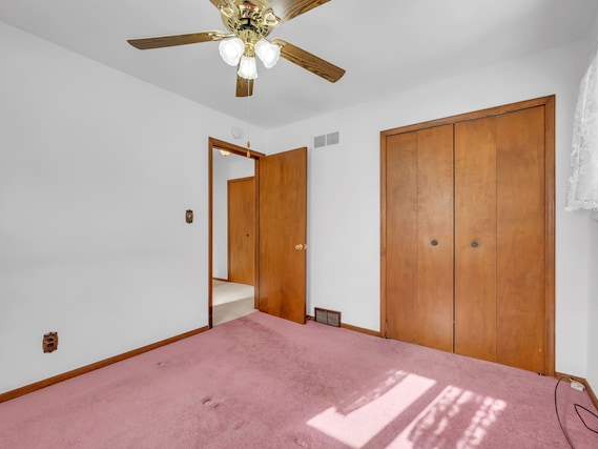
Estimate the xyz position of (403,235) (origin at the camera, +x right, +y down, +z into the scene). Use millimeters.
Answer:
(1062, 107, 2714)

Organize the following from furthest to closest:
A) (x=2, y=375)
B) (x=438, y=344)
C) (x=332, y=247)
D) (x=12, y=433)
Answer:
(x=332, y=247)
(x=438, y=344)
(x=2, y=375)
(x=12, y=433)

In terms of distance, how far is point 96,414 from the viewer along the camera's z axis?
1.70 m

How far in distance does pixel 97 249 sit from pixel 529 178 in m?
3.61

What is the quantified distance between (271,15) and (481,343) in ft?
9.42

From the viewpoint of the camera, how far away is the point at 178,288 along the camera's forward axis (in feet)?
9.36

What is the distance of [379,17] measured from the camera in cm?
175

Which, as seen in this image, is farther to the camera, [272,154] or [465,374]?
[272,154]

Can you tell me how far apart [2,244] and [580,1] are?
159 inches

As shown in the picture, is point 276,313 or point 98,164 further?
point 276,313

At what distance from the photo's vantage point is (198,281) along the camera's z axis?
304cm

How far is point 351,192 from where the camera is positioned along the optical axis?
121 inches

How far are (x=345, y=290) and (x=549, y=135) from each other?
2290 millimetres

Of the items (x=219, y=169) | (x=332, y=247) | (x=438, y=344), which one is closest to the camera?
(x=438, y=344)

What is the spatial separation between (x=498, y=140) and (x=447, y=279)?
4.21ft

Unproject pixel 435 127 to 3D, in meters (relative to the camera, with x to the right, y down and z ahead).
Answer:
(1.31, -0.93, 2.55)

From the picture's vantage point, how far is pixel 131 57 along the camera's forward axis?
221 cm

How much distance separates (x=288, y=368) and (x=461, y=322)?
1604 mm

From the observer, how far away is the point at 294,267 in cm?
334

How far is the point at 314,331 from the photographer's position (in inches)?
119

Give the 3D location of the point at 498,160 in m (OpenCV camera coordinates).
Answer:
(1.70, -0.54, 2.25)

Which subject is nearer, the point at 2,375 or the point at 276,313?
the point at 2,375

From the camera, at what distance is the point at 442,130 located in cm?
251
